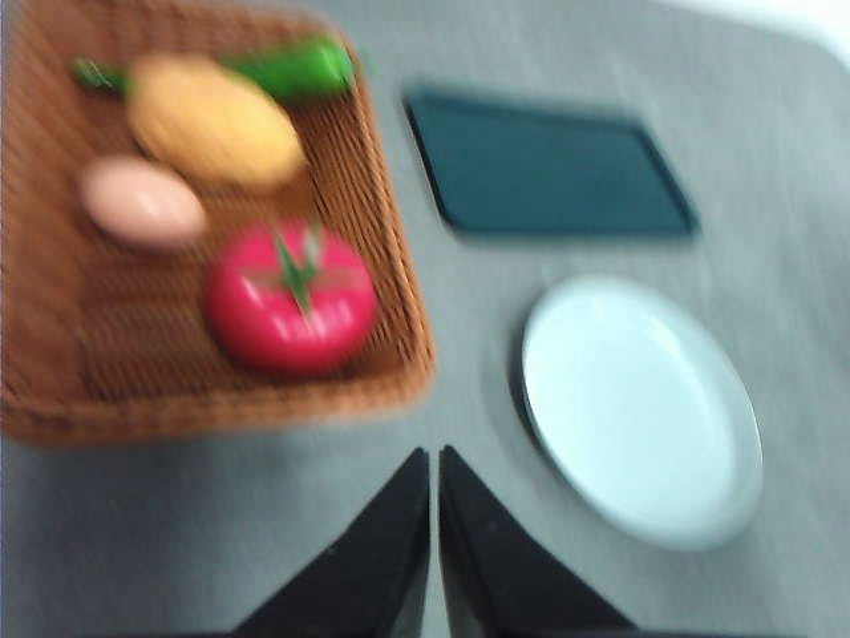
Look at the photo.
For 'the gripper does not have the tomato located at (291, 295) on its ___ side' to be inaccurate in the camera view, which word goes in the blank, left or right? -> left
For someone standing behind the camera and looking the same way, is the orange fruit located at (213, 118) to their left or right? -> left
